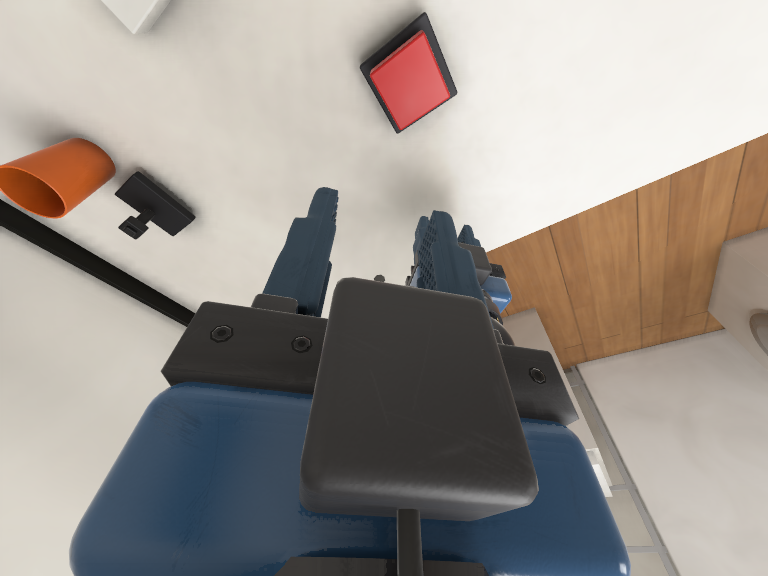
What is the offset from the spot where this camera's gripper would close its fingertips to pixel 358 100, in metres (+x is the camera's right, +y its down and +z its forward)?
(-0.026, -0.171, 0.165)

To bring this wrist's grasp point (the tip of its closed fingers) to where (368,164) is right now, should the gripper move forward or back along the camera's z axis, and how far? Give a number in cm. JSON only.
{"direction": "forward", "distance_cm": 21.5}

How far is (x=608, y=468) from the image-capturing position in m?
2.09

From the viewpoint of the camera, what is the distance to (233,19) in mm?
274

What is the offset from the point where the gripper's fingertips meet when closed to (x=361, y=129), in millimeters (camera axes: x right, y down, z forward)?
(-25, -150, 186)

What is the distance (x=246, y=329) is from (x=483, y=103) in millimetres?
357

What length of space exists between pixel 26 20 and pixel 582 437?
202.2 cm

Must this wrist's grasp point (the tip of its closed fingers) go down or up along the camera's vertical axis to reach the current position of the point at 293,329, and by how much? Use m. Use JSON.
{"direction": "down", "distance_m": 0.044}

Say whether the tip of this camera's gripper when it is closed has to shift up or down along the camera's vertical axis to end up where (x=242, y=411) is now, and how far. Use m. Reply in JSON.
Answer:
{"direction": "down", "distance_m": 0.058}

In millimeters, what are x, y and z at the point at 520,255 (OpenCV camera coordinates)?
(786, -187, 1680)

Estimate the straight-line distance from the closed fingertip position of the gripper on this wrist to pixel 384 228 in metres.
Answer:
0.29

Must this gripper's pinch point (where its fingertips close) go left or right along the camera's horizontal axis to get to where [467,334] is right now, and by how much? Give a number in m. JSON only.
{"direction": "right", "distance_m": 0.016}

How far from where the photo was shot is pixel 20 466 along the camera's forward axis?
1.146ft

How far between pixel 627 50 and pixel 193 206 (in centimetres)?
53.9

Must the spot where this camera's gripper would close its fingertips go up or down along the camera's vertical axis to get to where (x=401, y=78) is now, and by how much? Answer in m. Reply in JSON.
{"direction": "up", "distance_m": 0.157}

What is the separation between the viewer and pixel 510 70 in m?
0.30

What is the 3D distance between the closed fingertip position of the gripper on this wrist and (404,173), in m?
0.25

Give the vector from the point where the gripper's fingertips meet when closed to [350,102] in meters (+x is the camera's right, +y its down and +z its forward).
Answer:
(-0.035, -0.169, 0.166)

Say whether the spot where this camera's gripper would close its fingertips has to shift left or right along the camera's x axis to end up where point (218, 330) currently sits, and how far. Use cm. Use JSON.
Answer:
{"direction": "left", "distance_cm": 3.6}

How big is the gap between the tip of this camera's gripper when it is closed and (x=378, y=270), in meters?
0.34
